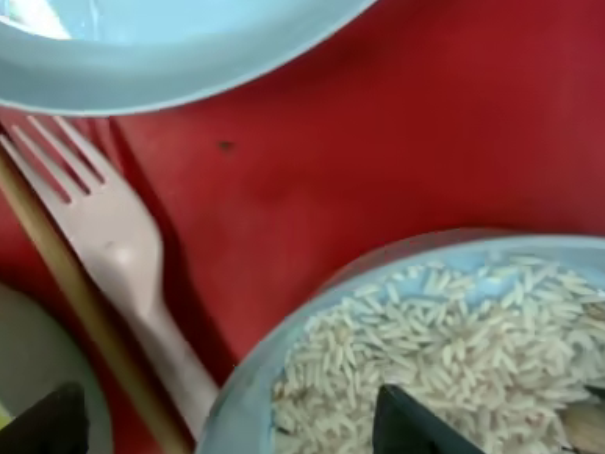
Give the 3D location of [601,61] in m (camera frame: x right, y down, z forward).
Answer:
(0.063, -0.035, 0.117)

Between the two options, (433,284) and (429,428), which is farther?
(433,284)

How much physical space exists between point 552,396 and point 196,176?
0.10 meters

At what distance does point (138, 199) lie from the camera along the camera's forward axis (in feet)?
0.42

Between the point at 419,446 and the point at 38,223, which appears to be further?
the point at 38,223

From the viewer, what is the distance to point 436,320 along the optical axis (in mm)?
127

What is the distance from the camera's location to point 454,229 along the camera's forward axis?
128 millimetres

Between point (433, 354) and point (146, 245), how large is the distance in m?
0.08

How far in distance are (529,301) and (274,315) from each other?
0.06 m

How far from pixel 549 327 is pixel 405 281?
3.5cm

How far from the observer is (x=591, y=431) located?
0.425 ft

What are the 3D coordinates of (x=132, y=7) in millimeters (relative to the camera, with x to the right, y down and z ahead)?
(-41, -53, 116)

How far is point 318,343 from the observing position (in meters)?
0.13

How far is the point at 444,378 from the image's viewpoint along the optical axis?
0.427 feet

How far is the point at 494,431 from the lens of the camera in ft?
0.43

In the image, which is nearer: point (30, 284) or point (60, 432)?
point (60, 432)

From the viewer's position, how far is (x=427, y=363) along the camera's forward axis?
0.13 metres

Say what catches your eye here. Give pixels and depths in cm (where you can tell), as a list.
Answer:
- white fork [118, 254]: 13.2 cm
- pale blue bowl [238, 409]
